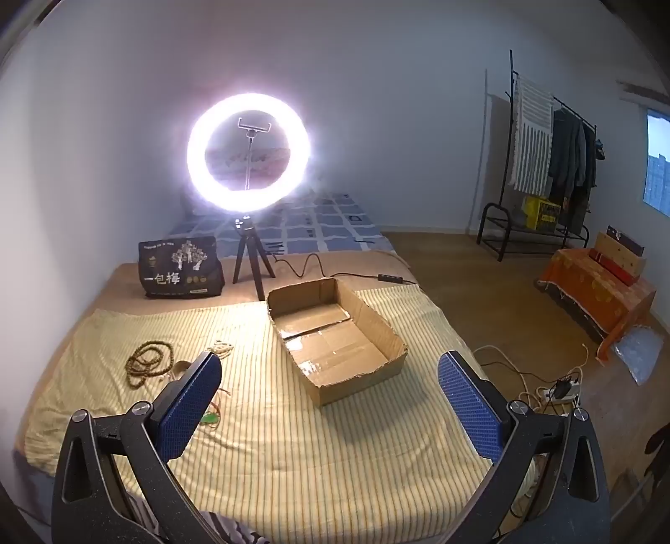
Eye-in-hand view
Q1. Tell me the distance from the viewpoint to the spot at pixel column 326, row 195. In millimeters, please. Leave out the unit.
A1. 1694

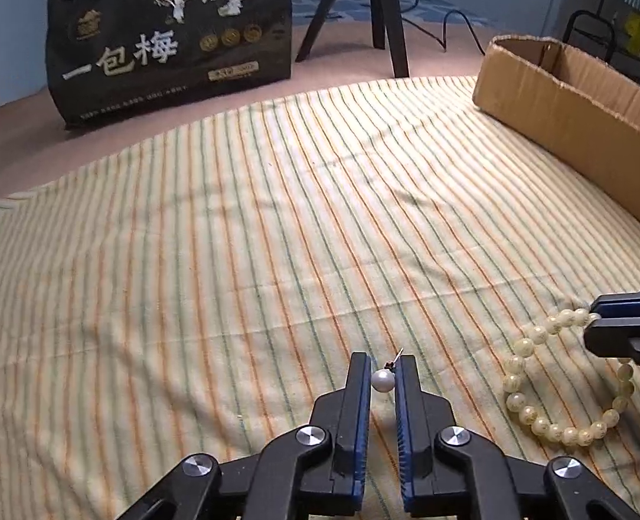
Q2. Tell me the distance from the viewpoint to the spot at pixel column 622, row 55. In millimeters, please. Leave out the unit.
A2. 1514

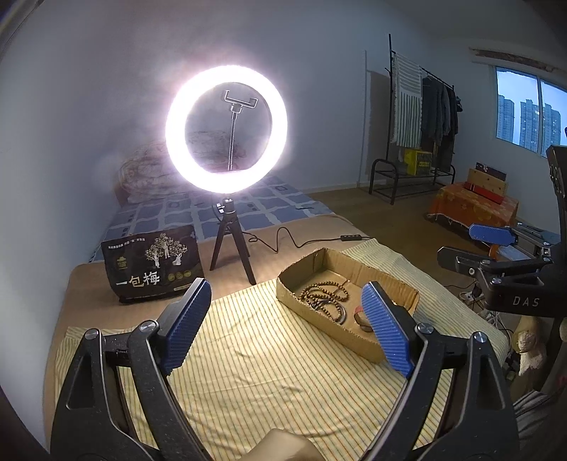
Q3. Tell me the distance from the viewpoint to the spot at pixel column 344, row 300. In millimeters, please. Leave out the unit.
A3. 436

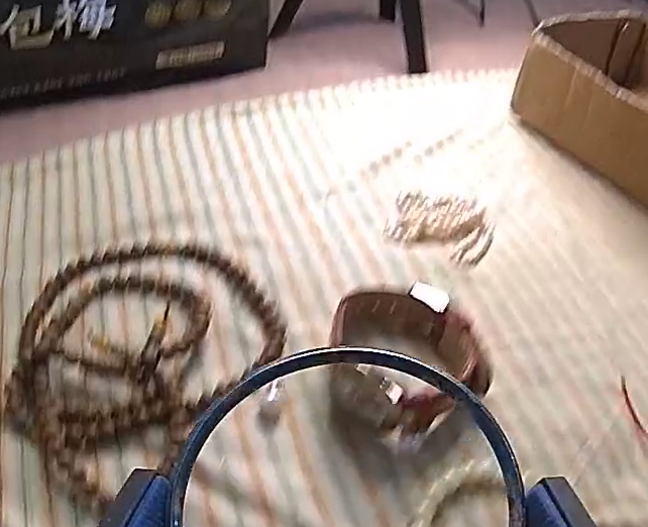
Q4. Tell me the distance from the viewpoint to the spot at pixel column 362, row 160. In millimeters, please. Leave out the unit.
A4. 341

